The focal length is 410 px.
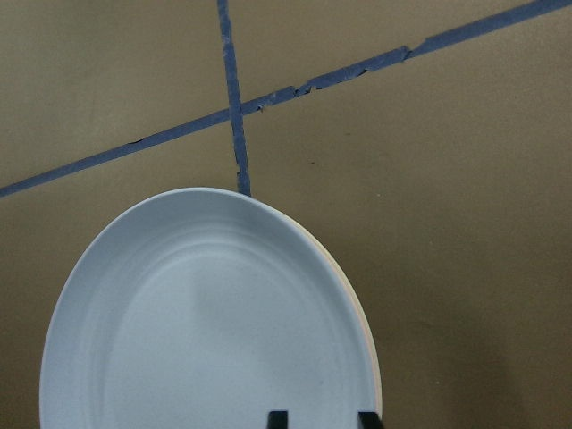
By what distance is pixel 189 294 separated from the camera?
0.917 ft

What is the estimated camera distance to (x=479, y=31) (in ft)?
0.81

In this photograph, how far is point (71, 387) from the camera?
292 millimetres

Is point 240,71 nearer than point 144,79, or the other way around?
point 240,71

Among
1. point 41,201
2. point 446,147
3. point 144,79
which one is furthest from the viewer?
point 41,201

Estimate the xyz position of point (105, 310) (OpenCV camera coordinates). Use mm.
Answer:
(-131, 71, 299)

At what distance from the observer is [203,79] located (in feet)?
1.07

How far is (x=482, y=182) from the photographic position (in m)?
0.23

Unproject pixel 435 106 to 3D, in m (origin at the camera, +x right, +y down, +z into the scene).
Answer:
(0.090, -0.065, 0.252)

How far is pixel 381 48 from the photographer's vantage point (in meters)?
0.27

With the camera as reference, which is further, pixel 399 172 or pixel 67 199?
pixel 67 199

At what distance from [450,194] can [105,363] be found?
260 mm

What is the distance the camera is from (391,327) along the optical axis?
0.787ft

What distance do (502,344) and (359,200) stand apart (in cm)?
11.1

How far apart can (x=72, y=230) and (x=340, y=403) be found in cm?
26.9

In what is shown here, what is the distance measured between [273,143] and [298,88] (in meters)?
0.04

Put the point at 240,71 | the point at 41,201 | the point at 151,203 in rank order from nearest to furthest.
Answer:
the point at 151,203, the point at 240,71, the point at 41,201

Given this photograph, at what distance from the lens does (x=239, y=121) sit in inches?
12.10

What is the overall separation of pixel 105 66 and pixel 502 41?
324 mm

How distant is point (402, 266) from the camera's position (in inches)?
9.58

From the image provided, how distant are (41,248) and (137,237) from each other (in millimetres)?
146

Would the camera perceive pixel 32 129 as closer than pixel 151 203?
No

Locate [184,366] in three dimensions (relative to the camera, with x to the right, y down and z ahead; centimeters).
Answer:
(-6.7, 10.1, 27.2)
